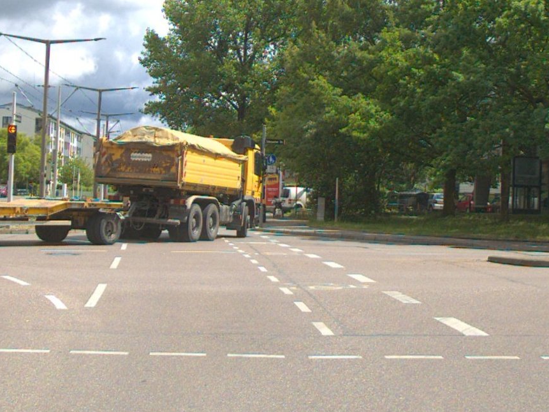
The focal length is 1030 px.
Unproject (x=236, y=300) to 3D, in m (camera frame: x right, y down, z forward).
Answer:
(-0.50, 1.18, 13.64)

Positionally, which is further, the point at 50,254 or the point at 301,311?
the point at 50,254

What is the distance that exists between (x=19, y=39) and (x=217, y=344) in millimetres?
53254

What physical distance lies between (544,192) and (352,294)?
53.0m

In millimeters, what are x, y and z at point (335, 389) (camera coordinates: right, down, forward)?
(445, 1289, 7662)

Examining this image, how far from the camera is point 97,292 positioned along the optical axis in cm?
1382

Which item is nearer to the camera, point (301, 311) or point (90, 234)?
point (301, 311)

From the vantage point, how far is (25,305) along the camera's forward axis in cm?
1226

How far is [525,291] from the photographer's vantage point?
15095 mm

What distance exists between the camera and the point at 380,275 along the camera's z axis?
17570 mm

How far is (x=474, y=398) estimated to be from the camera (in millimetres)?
7368

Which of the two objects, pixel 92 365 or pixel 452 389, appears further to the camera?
pixel 92 365

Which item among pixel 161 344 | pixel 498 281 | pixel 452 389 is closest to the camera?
pixel 452 389

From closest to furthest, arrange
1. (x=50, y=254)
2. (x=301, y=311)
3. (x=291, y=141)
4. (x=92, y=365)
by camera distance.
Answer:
(x=92, y=365) < (x=301, y=311) < (x=50, y=254) < (x=291, y=141)

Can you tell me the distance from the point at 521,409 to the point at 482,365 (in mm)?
1642

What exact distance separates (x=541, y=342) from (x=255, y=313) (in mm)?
3522

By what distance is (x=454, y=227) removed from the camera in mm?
41805

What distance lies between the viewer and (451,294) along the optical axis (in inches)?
575

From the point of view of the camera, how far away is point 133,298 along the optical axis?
13.2 metres

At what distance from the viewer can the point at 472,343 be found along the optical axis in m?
9.88

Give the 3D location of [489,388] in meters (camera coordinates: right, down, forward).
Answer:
(1.58, 1.28, 7.66)

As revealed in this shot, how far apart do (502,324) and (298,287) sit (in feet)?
14.8

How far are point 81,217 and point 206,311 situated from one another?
14517mm
